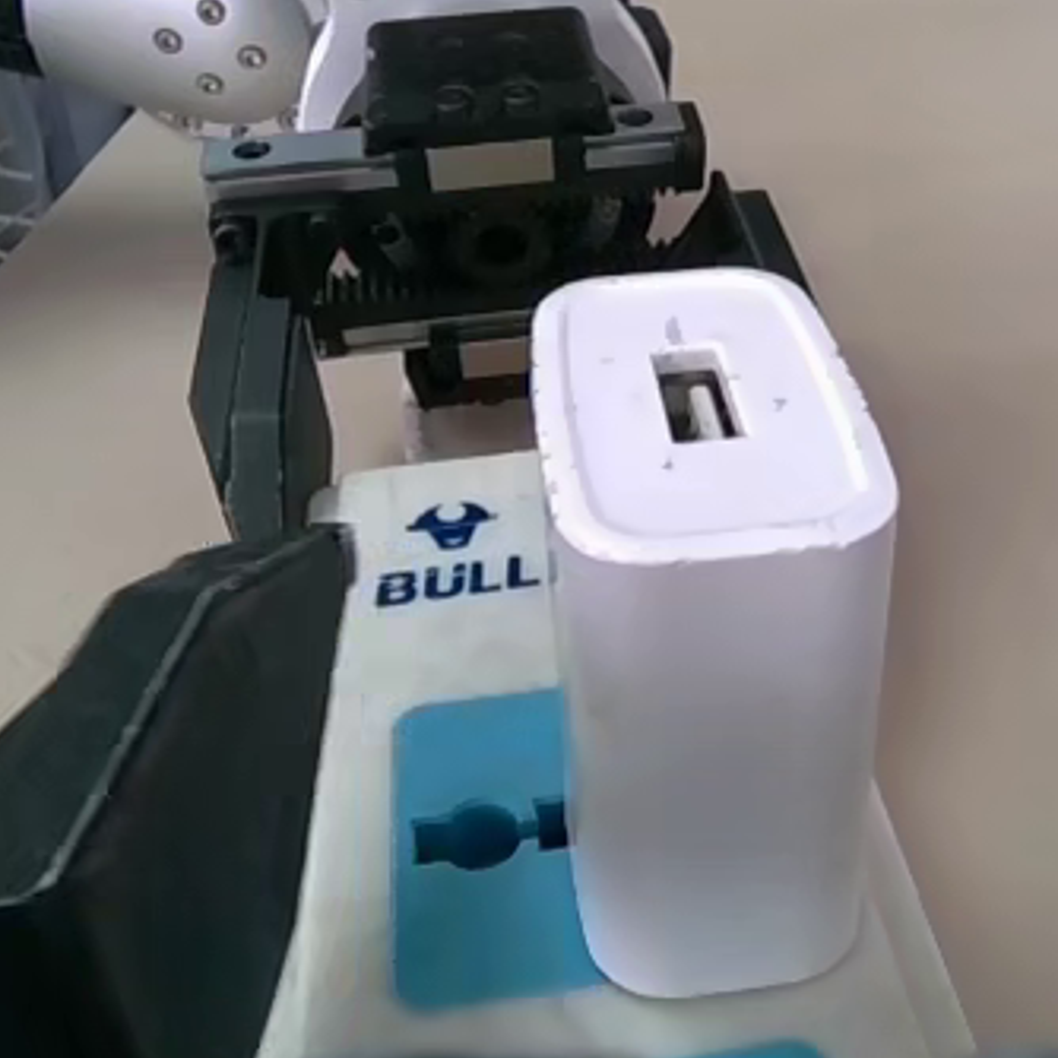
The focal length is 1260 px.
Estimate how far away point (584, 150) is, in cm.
18.4
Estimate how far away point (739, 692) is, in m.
0.095
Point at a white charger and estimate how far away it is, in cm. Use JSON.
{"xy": [711, 448], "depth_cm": 9.8}
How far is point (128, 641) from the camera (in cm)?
7.2
